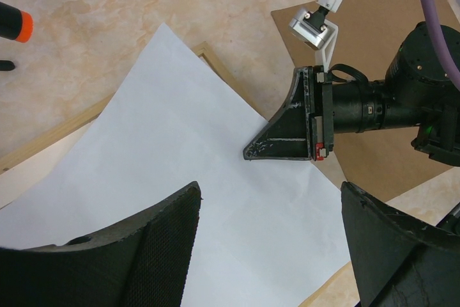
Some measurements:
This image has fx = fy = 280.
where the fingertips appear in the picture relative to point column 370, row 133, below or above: below
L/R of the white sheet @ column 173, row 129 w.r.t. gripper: left
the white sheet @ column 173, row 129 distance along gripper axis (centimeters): 21.4
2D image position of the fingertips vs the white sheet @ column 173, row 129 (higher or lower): lower
